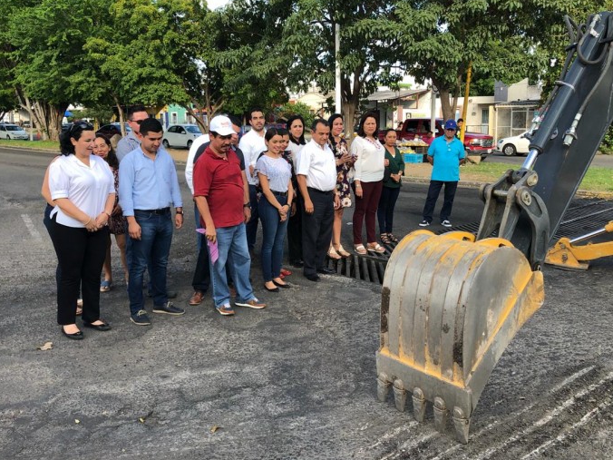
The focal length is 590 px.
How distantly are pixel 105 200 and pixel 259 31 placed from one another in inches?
760

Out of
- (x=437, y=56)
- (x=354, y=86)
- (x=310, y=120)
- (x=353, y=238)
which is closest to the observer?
(x=353, y=238)

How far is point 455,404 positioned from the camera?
10.1ft

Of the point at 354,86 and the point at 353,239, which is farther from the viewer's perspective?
the point at 354,86

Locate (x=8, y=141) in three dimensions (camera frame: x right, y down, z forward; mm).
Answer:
(-21022, -6208, 41270)

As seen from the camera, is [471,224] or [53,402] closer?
[53,402]

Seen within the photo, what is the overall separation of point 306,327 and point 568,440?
96.1 inches

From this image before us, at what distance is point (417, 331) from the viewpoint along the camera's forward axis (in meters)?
3.16

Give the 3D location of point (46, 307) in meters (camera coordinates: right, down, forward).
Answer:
(-2.63, 0.78, 5.95)

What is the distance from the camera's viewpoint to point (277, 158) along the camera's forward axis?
6341 millimetres

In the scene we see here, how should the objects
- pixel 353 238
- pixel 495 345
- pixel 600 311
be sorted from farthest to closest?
pixel 353 238
pixel 600 311
pixel 495 345

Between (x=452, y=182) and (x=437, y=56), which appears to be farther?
(x=437, y=56)

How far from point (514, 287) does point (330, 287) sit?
3.37 m

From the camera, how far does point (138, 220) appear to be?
537 cm

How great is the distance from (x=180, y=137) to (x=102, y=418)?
1251 inches

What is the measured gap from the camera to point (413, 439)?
3.40 metres

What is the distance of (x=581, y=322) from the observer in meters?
5.27

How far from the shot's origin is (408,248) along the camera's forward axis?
3296 mm

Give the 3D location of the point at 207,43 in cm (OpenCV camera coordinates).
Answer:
(-424, -798, 2496)

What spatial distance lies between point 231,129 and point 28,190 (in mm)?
12039

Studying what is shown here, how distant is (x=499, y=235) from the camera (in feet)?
11.5

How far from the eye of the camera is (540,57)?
17814mm

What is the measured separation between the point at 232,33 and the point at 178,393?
72.3 ft
